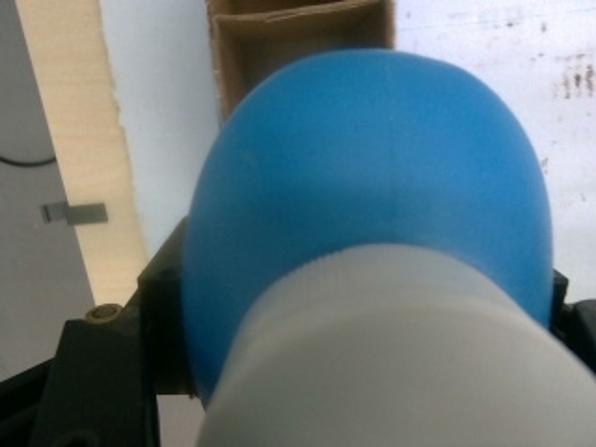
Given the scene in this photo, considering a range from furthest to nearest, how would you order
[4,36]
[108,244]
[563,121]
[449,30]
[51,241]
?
[51,241] > [4,36] > [108,244] > [563,121] > [449,30]

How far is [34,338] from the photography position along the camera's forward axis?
1.222 m

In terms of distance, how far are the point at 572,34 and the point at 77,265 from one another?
48.03 inches

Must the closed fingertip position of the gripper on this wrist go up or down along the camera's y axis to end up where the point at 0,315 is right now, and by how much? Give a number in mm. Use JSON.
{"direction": "down", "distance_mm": 271}

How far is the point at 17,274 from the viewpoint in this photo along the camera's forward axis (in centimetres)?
116.3

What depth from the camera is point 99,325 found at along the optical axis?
3.15 inches

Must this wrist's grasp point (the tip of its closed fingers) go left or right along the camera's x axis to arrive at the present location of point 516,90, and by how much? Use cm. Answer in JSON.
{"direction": "right", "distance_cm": 20.2}

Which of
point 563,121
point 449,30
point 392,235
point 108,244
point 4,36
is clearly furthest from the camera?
point 4,36

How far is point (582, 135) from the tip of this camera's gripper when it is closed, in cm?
40.9

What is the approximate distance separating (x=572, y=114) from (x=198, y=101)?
0.366 metres

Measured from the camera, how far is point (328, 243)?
7.5 centimetres

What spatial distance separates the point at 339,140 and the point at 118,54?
383mm

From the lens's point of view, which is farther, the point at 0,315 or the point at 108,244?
the point at 0,315

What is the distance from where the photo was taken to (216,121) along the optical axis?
399 mm

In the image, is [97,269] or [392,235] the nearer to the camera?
[392,235]

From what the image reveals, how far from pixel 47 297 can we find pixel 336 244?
135.7 cm

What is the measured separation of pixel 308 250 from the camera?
0.075 m

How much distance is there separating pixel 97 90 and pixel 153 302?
0.382 metres

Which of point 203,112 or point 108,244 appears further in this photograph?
point 108,244

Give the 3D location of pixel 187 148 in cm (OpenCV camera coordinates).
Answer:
(-11.2, -7.6, 40.6)

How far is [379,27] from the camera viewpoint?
0.227 metres

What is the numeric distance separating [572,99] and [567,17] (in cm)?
7.4

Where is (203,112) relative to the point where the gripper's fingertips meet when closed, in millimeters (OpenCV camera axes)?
(-101, -117, 283)

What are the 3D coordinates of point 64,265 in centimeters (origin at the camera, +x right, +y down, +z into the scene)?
(-67.7, 12.1, 115.5)

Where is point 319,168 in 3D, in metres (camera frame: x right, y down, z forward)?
(0.004, -0.010, 0.077)

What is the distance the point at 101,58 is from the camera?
1.276ft

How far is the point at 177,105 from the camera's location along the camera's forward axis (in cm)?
39.5
